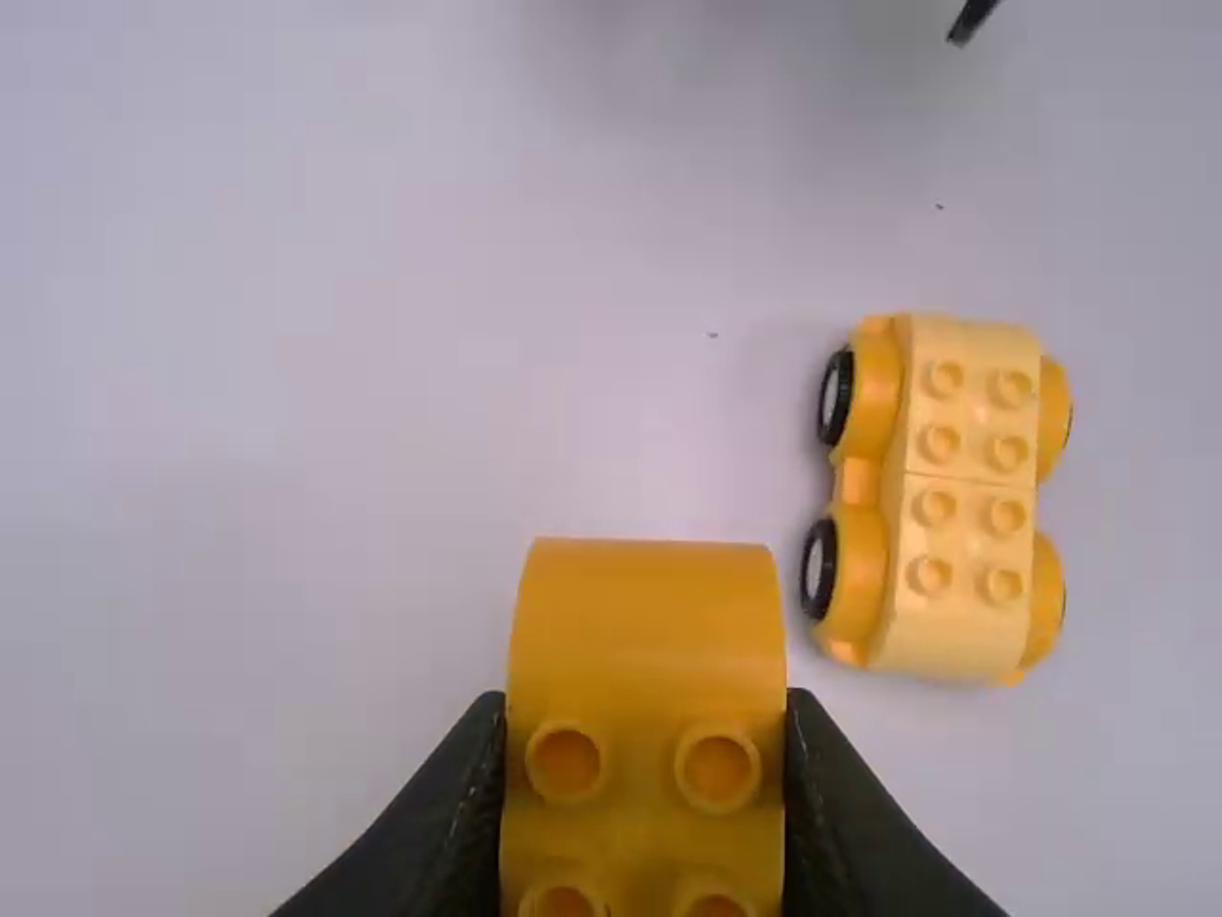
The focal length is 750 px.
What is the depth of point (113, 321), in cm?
23.2
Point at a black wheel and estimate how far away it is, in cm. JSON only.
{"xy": [821, 549], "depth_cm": 19.8}
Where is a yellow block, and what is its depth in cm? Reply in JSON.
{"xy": [646, 648], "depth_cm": 8.6}
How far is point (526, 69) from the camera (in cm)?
24.7
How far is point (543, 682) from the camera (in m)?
0.08
